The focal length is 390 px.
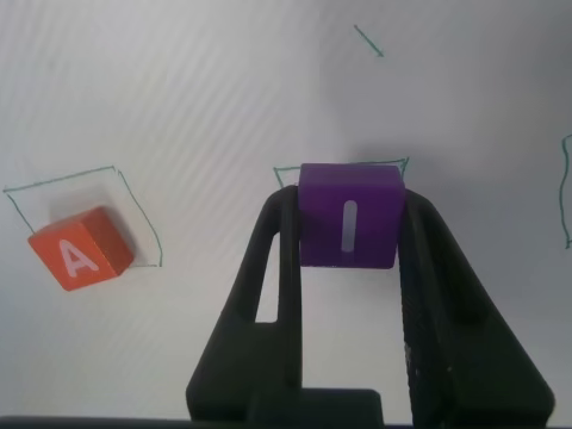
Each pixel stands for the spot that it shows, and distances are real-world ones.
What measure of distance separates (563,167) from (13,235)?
24.3 centimetres

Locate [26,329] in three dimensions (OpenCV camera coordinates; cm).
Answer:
(-14.0, 6.2, 21.9)

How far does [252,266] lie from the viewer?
0.315ft

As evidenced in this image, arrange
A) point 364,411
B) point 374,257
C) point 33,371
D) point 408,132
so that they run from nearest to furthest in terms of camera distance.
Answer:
point 364,411
point 374,257
point 408,132
point 33,371

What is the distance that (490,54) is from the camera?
12.9 cm

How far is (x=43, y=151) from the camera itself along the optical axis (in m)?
0.170

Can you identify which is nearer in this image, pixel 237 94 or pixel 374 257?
pixel 374 257

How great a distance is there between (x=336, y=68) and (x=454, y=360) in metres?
0.107

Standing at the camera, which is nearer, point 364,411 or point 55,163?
point 364,411

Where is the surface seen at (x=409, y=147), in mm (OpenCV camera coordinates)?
(48, -26, 147)

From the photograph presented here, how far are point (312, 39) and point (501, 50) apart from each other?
6.5 cm

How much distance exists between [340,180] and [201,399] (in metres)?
0.069

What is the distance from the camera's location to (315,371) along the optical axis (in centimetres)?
20.5

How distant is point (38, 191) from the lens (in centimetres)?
17.9

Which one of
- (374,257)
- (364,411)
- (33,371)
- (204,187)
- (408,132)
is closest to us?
(364,411)

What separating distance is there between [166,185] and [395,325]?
0.124 metres

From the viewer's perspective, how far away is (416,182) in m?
0.152

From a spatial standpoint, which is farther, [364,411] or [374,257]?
[374,257]

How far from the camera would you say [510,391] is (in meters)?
0.063

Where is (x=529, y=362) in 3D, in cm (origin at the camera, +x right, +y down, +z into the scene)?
(4.5, 2.8, 6.8)

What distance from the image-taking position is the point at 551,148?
0.455 ft

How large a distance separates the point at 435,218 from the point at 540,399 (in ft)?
0.174

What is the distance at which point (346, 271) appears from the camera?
17.5cm
